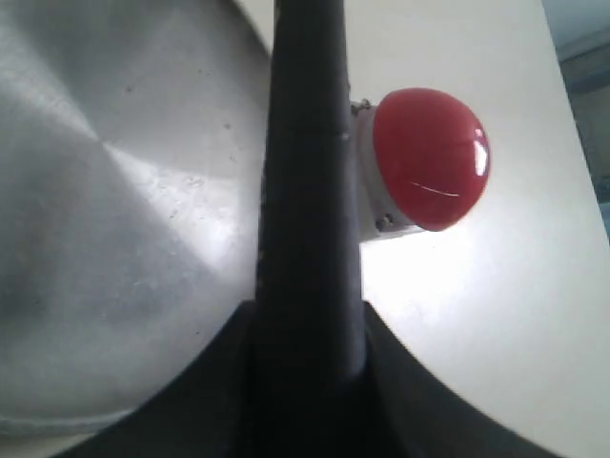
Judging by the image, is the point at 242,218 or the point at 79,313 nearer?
the point at 79,313

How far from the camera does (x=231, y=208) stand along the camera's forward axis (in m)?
0.227

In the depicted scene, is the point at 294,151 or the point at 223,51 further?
the point at 223,51

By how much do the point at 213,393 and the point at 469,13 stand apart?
0.570 metres

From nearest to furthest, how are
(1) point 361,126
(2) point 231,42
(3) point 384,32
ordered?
1. (2) point 231,42
2. (1) point 361,126
3. (3) point 384,32

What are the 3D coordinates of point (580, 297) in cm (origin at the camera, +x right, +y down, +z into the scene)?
(35.7, 11.6, 61.0)

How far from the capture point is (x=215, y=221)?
22.0 centimetres

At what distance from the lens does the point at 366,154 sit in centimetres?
27.3

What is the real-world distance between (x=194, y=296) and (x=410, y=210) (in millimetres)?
132

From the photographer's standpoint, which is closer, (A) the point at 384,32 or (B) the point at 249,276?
(B) the point at 249,276

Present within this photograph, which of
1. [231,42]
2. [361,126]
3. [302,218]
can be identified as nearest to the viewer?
[302,218]

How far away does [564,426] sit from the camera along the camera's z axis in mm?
477

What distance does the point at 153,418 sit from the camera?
66 millimetres

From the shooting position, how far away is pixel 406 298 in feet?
1.064

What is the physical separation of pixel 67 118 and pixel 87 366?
0.092m

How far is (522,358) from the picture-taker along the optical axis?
439mm

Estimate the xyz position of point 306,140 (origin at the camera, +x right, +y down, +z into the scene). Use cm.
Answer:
(0.1, -1.5, 10.3)

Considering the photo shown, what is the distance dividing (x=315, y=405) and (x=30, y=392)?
0.109 meters

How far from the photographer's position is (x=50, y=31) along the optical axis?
0.601 feet

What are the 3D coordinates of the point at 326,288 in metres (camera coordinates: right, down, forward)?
(0.004, 0.016, 0.090)

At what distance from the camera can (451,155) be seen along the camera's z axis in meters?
0.265

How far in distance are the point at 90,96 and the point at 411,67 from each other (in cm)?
29.3

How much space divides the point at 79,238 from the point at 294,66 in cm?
11.2
